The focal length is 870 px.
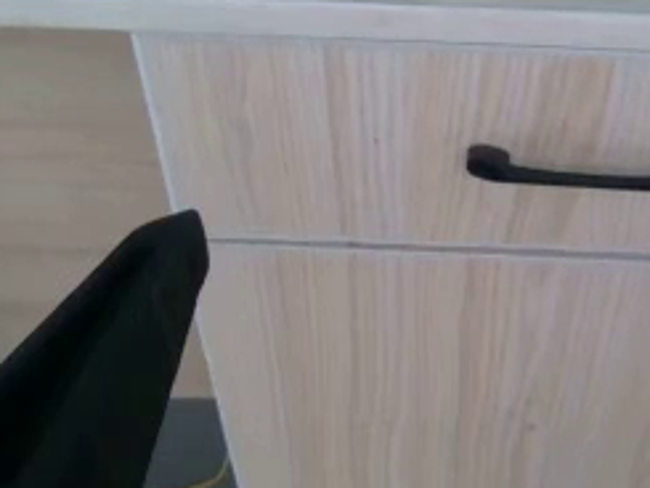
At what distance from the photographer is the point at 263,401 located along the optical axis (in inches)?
24.40

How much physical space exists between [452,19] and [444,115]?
54mm

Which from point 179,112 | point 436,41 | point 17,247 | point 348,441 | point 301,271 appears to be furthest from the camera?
point 17,247

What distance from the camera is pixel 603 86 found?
418mm

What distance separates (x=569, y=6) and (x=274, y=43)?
0.456 feet

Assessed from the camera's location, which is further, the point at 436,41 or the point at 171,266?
the point at 436,41

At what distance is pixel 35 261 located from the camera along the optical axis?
1.244m

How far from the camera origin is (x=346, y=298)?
21.20 inches

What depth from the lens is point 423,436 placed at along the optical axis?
0.628 meters

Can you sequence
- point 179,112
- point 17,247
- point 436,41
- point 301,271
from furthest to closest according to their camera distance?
point 17,247 → point 301,271 → point 179,112 → point 436,41

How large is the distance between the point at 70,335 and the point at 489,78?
34.8 cm

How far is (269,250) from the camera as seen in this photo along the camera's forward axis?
1.705 ft

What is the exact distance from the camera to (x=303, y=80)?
44.0 centimetres

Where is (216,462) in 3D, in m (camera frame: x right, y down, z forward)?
(-0.149, 0.320, 1.322)

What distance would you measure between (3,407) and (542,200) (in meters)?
0.405

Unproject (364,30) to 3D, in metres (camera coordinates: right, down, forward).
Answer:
(0.021, -0.098, 0.414)

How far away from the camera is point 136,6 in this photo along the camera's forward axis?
425 mm

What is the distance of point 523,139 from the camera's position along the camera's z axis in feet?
1.459

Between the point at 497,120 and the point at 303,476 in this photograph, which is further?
the point at 303,476

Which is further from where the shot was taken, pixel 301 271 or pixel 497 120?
pixel 301 271

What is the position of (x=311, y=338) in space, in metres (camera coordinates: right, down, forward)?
(-0.005, 0.060, 0.567)

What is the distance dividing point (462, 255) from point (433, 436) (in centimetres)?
18.0

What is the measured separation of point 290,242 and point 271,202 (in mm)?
30
